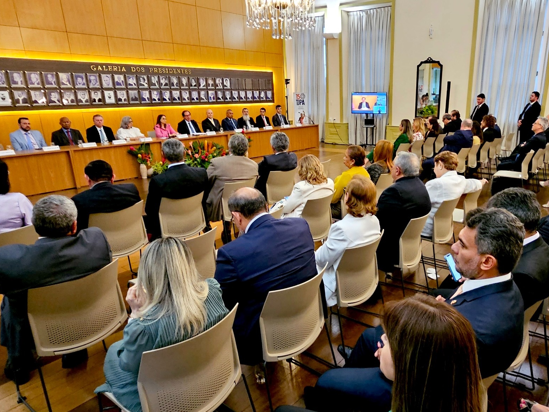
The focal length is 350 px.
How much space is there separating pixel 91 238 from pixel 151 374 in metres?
1.09

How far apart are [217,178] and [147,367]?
2984 millimetres

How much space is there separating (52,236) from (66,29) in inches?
327

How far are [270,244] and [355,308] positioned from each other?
59.4 inches

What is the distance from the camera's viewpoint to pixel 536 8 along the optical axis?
8.75m

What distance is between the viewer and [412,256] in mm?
2958

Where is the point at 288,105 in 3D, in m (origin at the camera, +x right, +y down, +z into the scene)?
(0.53, -3.91, 13.61)

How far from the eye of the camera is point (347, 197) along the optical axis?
2471mm

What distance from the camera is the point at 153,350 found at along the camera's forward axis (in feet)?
4.06

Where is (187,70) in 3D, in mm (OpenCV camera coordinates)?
(-2575, -3997, 10347)

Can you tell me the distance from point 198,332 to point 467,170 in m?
7.73

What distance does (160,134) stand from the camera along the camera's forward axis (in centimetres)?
881

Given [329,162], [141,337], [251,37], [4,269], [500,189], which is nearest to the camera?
[141,337]

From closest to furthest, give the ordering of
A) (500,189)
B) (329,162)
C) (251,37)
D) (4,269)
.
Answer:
(4,269), (500,189), (329,162), (251,37)

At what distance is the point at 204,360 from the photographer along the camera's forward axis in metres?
1.45

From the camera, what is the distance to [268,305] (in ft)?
5.69

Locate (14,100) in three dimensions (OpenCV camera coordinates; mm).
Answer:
(-5709, -2324, 7685)

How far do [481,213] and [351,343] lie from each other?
145 cm

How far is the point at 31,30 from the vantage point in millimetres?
7710

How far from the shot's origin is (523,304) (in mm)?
1504

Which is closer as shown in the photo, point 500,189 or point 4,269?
point 4,269

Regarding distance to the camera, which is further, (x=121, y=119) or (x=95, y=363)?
(x=121, y=119)

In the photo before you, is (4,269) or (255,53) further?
(255,53)
